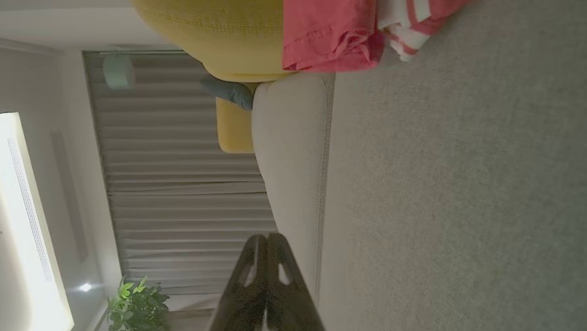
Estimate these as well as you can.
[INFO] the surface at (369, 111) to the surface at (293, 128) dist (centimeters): 52
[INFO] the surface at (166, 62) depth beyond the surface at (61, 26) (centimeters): 155
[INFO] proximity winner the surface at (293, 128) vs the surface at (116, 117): surface at (293, 128)
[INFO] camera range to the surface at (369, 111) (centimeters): 28
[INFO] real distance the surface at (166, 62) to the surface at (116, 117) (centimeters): 84
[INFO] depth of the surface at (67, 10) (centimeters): 171
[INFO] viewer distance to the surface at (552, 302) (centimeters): 12
